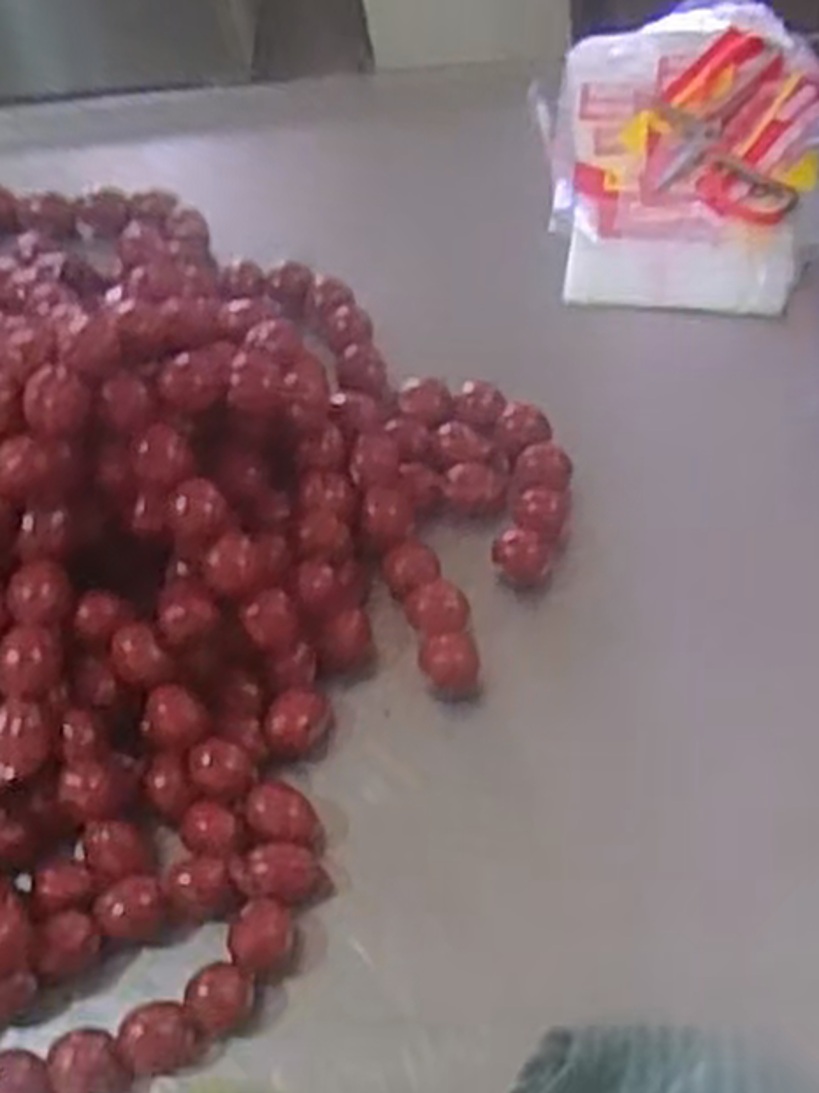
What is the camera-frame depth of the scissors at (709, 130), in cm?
97.9
